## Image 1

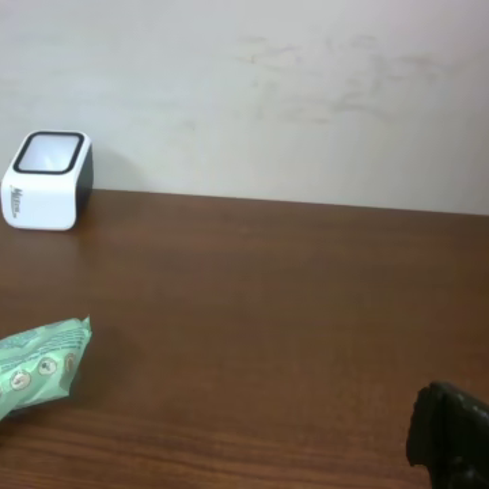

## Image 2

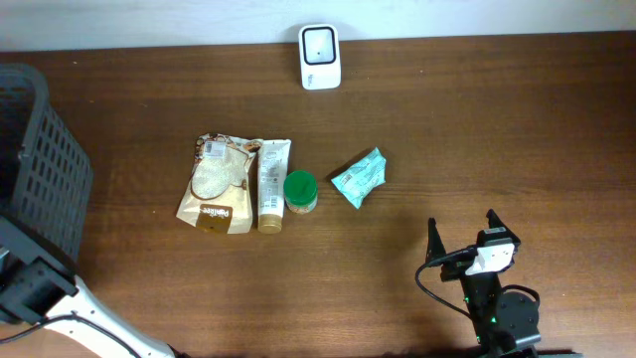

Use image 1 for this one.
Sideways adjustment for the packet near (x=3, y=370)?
left by 12.0 cm

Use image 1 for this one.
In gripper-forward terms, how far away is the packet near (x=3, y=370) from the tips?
~14.9 cm

